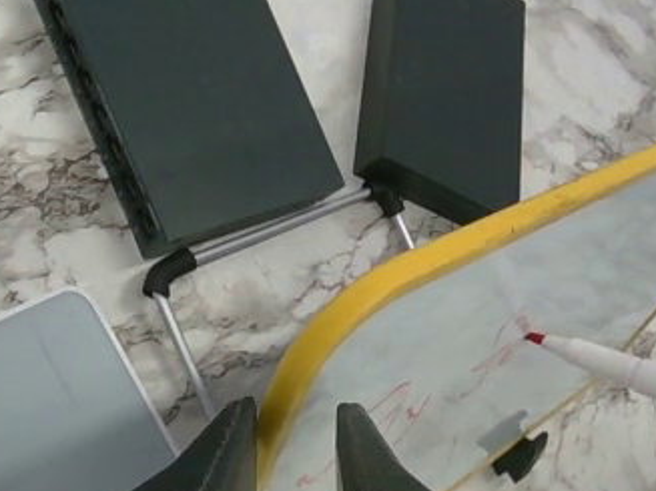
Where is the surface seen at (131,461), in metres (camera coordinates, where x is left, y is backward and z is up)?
(0.071, -0.279, -0.079)

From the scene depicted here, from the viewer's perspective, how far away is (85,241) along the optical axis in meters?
0.316

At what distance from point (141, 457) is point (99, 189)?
0.113m

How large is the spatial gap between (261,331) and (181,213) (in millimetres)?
68

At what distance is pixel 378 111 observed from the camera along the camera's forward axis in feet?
1.345

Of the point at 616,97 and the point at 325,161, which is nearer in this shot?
the point at 325,161

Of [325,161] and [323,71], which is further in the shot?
[323,71]

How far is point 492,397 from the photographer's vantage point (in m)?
0.273

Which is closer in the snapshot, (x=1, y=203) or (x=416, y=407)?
(x=416, y=407)

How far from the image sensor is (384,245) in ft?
1.350

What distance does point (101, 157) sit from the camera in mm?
330

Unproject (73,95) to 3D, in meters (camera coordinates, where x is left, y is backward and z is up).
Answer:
(0.106, -0.332, 0.062)

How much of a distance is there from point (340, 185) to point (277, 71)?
59 mm

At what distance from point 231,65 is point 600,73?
33.8 cm

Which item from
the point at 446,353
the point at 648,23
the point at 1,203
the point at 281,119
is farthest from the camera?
the point at 648,23

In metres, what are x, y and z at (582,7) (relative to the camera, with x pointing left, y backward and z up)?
(-0.189, -0.598, 0.176)

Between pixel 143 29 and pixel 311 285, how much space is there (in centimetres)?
13.5

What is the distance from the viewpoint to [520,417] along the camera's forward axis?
1.110 ft

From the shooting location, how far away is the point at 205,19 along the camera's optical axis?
0.354 metres

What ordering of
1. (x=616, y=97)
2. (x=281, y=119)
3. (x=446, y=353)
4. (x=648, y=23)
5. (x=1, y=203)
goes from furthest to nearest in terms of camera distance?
(x=648, y=23), (x=616, y=97), (x=281, y=119), (x=1, y=203), (x=446, y=353)

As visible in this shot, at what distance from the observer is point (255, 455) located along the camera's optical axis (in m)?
0.145

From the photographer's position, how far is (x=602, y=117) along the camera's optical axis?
1.880 ft
